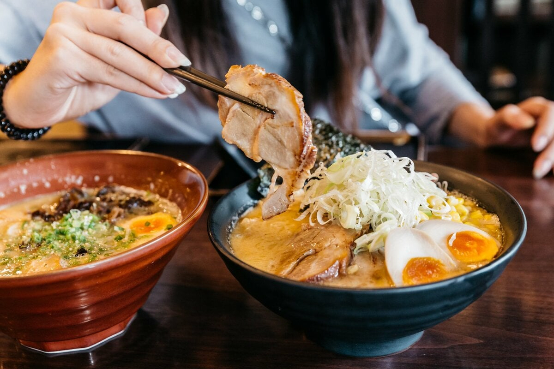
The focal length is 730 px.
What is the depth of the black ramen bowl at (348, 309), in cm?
44.7
